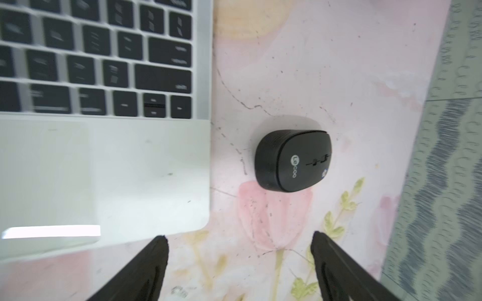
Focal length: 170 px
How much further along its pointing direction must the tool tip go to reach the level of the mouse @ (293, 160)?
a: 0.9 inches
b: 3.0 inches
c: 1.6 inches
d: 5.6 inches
b
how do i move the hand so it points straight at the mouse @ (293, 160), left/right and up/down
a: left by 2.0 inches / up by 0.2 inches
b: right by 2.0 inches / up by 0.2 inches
b
